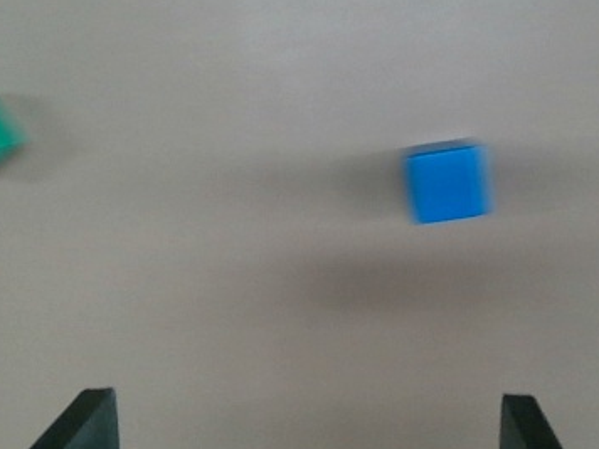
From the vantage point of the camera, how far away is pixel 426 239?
19.83 inches

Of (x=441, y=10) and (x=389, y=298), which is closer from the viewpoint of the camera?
(x=441, y=10)

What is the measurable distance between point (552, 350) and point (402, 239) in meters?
0.151

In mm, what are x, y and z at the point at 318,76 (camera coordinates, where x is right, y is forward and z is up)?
(15, 483, 111)

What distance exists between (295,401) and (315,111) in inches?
9.42

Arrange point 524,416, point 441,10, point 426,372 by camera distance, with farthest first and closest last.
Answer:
1. point 426,372
2. point 441,10
3. point 524,416

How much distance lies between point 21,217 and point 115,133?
0.107 metres

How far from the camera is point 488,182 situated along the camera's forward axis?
1.594 feet

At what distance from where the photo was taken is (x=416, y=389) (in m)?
0.536

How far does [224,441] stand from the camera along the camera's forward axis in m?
0.570

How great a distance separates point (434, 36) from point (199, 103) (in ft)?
0.606

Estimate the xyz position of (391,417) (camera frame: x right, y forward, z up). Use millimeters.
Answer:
(76, 545, -159)

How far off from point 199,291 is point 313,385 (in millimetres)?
121

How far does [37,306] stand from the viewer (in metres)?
0.560

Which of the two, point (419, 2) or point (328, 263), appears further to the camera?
point (328, 263)

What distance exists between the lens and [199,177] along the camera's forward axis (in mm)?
515

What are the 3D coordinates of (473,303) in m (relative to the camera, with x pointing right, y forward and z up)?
(0.138, 0.512, -0.062)

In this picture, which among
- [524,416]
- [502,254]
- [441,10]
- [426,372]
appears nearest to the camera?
[524,416]

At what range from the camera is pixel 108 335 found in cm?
55.9

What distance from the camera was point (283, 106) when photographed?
492mm

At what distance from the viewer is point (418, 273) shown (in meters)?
0.511

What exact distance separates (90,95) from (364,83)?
21.1cm

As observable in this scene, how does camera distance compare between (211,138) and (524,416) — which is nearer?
(524,416)
